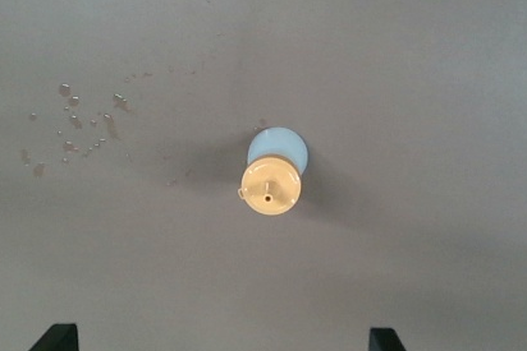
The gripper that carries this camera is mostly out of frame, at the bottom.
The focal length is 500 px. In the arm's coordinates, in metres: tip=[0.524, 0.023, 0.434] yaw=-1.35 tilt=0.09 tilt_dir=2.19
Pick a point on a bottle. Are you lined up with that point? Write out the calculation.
Bottle: pixel (274, 174)
Spot straight below the gripper: (269, 179)
Error right in the picture ≈ 0.004 m
Error up in the picture ≈ 0.004 m
Picture right, in the arm's axes = (cos(yaw), sin(yaw)) = (cos(-1.35), sin(-1.35)) = (0.219, -0.976)
Picture up, in the arm's axes = (-sin(yaw), cos(yaw)) = (0.976, 0.219)
Move = error right * picture right + error up * picture up = 0.004 * (0.219, -0.976) + 0.004 * (0.976, 0.219) = (0.005, -0.003) m
Goal = tip + move = (0.524, 0.023) + (0.005, -0.003) = (0.529, 0.020) m
Length of the move = sqrt(0.005^2 + (-0.003)^2) = 0.006 m
Lined up (within 0.02 m)? 0.006 < 0.02, so yes
